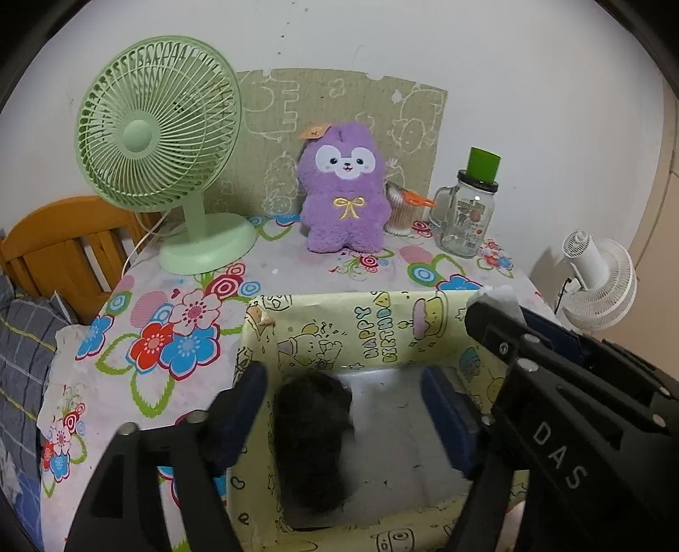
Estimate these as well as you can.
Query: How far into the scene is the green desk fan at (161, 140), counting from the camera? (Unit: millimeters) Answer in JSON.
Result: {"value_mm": 176}
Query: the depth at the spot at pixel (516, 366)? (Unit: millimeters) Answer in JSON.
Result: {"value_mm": 64}
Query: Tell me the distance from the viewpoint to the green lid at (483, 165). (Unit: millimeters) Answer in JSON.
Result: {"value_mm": 319}
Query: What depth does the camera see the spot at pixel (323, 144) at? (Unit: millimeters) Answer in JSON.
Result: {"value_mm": 350}
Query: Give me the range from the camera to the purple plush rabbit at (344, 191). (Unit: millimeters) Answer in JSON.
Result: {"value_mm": 348}
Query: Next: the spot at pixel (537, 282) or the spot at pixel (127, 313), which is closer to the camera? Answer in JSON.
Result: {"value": "spot at pixel (127, 313)"}
